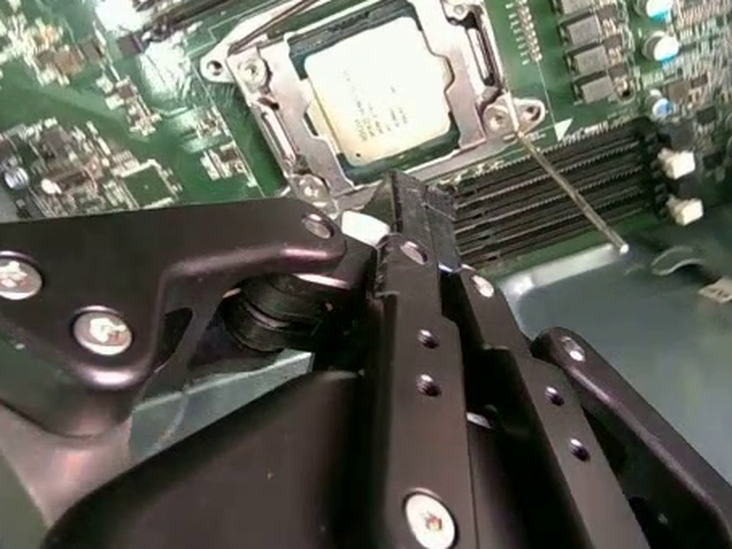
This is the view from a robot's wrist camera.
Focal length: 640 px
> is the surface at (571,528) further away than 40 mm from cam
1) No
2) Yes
2
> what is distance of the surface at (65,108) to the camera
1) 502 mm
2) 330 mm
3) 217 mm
3
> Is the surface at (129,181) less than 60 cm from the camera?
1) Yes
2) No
1
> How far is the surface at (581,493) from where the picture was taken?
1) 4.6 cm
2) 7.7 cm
2
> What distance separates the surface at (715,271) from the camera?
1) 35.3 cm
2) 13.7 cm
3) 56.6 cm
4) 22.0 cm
4
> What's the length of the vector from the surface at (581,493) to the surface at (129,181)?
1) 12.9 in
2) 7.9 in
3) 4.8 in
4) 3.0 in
2
